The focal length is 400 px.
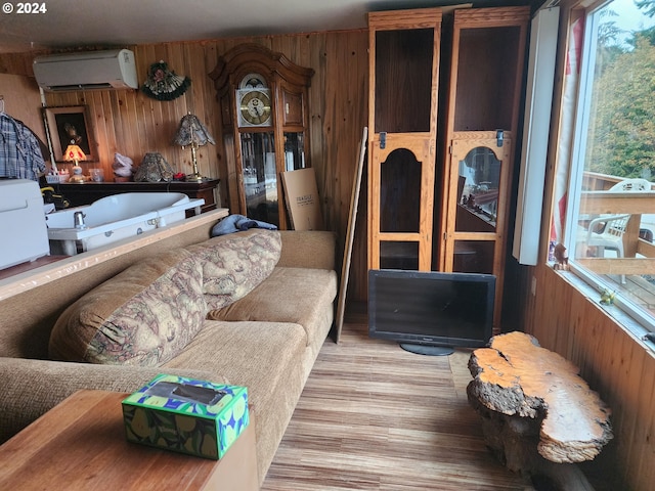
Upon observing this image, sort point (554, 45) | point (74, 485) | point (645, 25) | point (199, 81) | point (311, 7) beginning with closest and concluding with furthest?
point (74, 485) → point (645, 25) → point (554, 45) → point (311, 7) → point (199, 81)

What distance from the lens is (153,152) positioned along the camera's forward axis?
3.41m

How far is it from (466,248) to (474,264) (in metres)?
0.14

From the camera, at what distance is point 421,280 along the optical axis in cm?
253

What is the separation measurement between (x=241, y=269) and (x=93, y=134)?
2288mm

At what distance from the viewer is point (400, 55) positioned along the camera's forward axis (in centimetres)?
280

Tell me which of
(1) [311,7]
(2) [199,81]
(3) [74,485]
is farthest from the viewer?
(2) [199,81]

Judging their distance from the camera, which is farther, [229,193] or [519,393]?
[229,193]

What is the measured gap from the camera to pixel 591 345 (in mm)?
1712

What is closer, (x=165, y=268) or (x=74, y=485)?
(x=74, y=485)

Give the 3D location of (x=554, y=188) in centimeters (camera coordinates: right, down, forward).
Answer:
(122, -31, 216)

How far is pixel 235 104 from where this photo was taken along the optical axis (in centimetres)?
307

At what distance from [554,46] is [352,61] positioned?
1444mm

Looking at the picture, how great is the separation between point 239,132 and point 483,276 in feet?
6.78

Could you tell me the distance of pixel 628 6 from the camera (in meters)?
1.61

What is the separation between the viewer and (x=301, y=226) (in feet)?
10.6

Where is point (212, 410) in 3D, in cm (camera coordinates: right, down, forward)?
(-22, 31, 77)

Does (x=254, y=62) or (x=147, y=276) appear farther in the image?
(x=254, y=62)

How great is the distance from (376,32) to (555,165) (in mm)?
1411

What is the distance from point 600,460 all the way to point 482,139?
68.8 inches

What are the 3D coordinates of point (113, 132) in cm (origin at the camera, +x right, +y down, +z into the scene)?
(-188, -99, 353)

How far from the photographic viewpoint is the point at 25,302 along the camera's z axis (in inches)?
54.9

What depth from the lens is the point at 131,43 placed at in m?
3.25
